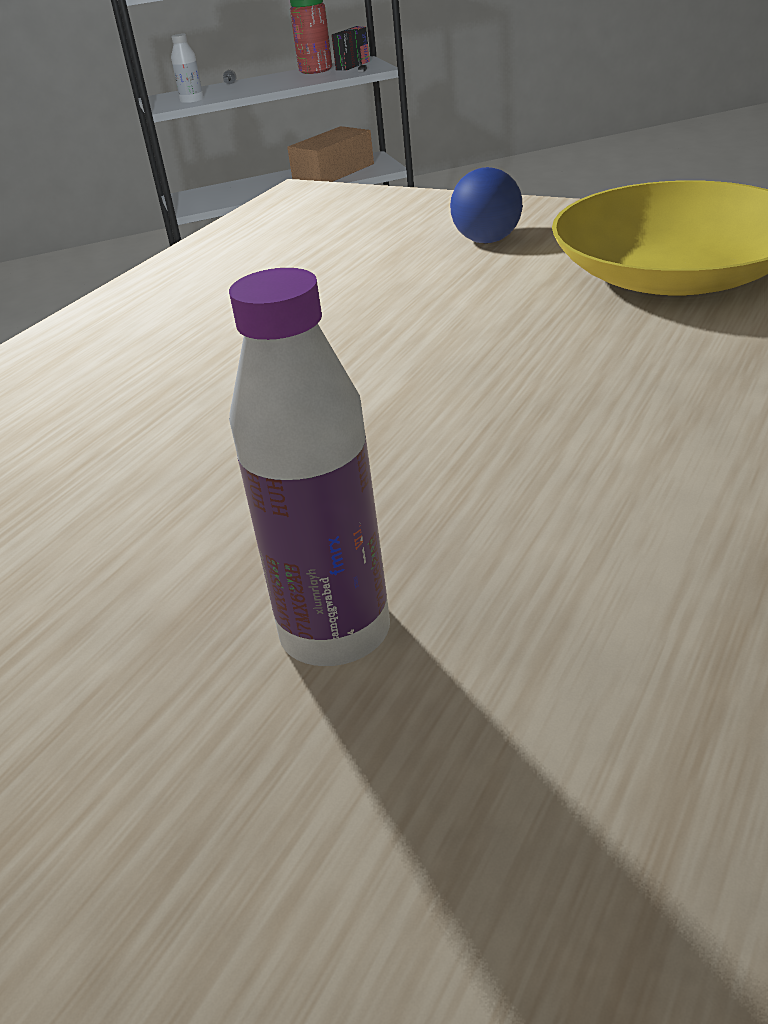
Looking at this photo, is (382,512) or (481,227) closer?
(382,512)

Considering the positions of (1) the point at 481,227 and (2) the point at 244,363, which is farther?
(1) the point at 481,227

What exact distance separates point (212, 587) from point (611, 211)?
0.458 m

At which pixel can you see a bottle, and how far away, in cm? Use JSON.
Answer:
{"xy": [306, 473], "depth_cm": 33.8}

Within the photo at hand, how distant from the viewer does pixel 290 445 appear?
13.02 inches

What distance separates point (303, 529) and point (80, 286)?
296.7cm

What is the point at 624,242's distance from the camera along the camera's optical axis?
71.2 cm

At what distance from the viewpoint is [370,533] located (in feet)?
1.217

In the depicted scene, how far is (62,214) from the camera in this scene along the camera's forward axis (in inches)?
130.51

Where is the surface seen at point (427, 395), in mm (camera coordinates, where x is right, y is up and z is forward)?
(26, 70, 569)

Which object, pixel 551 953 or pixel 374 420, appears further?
pixel 374 420

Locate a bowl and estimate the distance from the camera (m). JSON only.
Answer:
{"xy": [669, 236], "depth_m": 0.715}

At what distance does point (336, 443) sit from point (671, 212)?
19.49 inches

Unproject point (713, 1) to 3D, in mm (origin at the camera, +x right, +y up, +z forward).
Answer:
(1268, 1965, 3663)

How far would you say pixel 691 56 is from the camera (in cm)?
375.4

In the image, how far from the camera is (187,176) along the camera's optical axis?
3382 mm

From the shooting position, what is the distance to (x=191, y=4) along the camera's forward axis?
10.172 feet

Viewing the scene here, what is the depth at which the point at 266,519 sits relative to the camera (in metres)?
0.356
